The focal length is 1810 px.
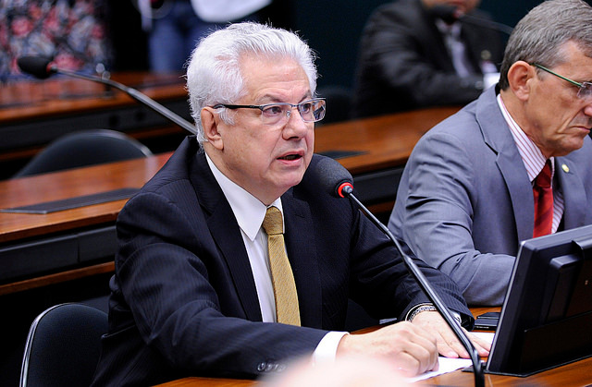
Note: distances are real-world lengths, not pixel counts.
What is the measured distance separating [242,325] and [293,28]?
39.3 ft

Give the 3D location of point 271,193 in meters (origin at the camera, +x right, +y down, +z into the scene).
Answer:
(-0.05, 0.00, 3.72)

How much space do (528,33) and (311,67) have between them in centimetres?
93

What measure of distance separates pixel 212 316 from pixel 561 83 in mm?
1622

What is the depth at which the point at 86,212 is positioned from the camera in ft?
16.7

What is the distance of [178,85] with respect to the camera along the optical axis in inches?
428

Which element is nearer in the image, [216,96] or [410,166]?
[216,96]

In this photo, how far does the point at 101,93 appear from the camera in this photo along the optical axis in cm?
1015

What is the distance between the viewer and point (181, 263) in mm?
3252

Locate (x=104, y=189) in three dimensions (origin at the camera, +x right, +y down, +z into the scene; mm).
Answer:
(-609, -12, 5758)

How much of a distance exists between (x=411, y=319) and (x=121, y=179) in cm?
247

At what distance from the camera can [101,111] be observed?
30.7 feet

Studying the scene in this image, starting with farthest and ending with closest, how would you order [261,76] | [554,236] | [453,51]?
[453,51], [261,76], [554,236]

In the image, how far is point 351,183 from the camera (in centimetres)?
348

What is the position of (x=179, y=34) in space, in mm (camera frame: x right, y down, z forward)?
(-908, -1244, 14133)

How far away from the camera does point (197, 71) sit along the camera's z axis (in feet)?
12.0

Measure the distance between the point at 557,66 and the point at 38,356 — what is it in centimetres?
161

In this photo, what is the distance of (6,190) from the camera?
19.3 ft

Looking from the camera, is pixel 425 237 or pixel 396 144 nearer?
pixel 425 237

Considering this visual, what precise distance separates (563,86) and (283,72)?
1.08 metres

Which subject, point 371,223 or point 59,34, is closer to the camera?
point 371,223

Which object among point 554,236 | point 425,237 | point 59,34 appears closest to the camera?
point 554,236

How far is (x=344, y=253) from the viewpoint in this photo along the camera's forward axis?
3896 millimetres
